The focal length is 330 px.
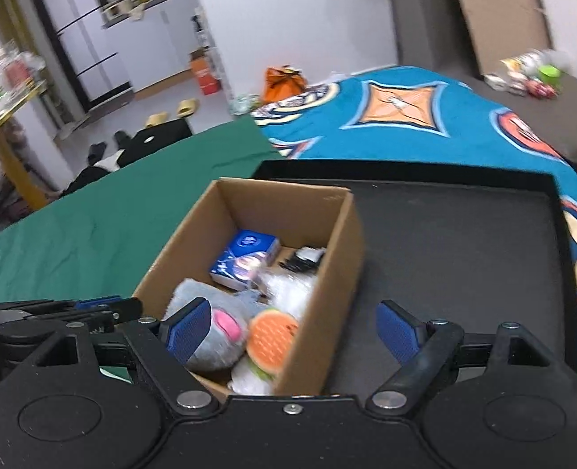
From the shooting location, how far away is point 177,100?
217.8cm

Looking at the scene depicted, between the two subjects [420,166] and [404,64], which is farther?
[404,64]

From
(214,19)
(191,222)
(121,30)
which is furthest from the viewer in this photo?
(121,30)

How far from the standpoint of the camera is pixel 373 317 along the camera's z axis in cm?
31.1

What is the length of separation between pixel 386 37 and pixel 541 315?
5.570 ft

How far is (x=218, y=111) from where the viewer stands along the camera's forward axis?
1.813 meters

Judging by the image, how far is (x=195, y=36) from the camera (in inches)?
87.54

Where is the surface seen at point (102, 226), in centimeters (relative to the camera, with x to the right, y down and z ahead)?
(-35.2, -1.2, 55.9)

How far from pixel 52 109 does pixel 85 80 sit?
1.448 ft

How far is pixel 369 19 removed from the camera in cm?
140.1

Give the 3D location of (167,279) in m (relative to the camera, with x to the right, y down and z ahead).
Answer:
(-0.114, 0.043, 0.298)

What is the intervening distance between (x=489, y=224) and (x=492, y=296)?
9.6cm

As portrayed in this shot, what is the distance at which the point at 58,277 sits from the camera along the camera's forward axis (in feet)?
1.629

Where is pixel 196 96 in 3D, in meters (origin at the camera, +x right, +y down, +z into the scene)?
(-0.638, -0.945, 2.097)

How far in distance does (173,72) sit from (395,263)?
270.6 cm

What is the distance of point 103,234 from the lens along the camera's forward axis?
0.539 m

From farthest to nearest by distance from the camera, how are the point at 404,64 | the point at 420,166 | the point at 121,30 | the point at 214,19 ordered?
the point at 121,30
the point at 404,64
the point at 214,19
the point at 420,166

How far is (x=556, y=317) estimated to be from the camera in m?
0.243

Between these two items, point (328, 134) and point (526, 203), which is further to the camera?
point (328, 134)

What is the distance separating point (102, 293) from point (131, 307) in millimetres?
278

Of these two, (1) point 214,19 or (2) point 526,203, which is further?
(1) point 214,19

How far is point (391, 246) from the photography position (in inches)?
14.15

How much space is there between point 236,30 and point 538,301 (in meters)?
1.543
